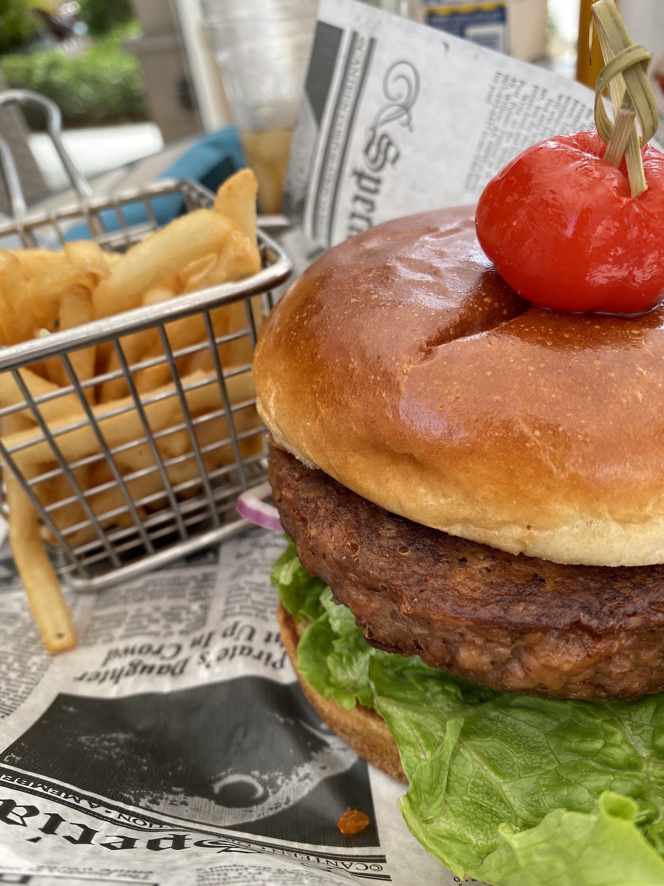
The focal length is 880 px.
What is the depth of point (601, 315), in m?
0.18
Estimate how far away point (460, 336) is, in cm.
18.3
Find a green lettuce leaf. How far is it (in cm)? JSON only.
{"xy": [336, 656], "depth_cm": 21.4}
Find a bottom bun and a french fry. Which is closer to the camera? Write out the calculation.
Bottom bun: pixel (341, 718), depth: about 21.8 cm
French fry: pixel (38, 571), depth: about 25.8 cm
Depths: 21.8 < 25.8
Closer: bottom bun
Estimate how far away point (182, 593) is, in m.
0.28
